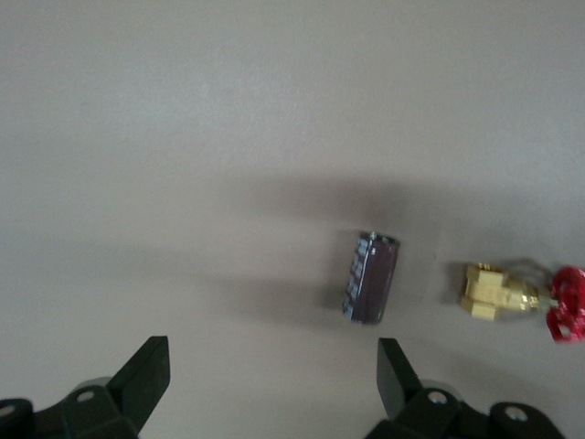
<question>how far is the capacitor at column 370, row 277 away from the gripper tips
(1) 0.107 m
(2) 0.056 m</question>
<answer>(1)</answer>
